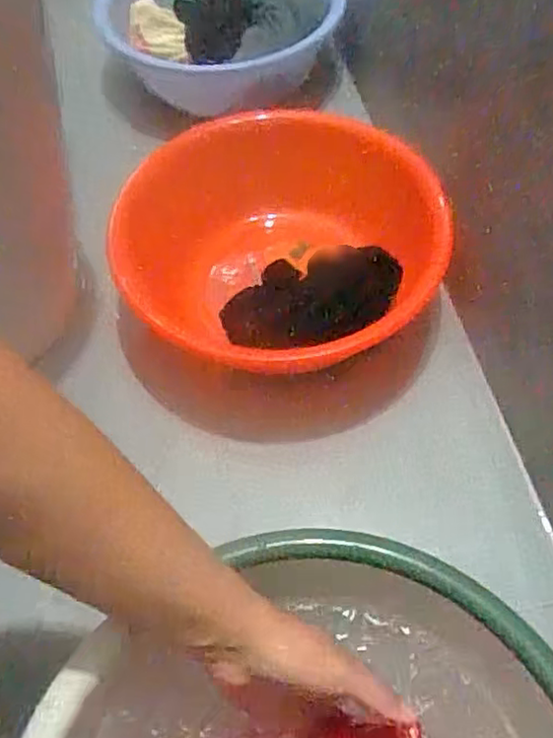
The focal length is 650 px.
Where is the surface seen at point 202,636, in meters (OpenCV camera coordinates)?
(-0.043, 0.157, 0.381)

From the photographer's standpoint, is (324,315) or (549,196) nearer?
(549,196)

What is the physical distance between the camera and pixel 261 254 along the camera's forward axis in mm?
841

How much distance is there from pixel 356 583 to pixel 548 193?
0.36m

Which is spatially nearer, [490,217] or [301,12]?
[490,217]

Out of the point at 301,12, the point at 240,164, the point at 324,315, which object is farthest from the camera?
the point at 301,12

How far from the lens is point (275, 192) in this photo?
798 millimetres

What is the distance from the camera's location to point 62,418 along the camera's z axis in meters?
0.34

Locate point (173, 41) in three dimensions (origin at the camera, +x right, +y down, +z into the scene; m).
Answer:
(-0.142, -0.453, 0.910)

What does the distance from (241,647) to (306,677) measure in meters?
0.04

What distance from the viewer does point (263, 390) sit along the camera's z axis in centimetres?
73.1

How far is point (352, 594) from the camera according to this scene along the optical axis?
1.655 feet

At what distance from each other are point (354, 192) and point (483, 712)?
1.815ft

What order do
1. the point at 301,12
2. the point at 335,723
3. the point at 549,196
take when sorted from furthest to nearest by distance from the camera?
the point at 301,12, the point at 549,196, the point at 335,723

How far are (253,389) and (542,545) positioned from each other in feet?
1.10

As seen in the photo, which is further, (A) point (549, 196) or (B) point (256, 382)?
(B) point (256, 382)

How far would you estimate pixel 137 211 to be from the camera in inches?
31.60

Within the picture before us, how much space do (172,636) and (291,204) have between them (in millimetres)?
558

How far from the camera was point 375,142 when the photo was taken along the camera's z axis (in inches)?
29.09

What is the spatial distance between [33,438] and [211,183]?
52.4 centimetres

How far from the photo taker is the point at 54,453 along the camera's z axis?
0.34m

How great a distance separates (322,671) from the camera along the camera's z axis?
388mm

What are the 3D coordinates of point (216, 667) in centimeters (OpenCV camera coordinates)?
(-3.6, 17.9, 39.0)
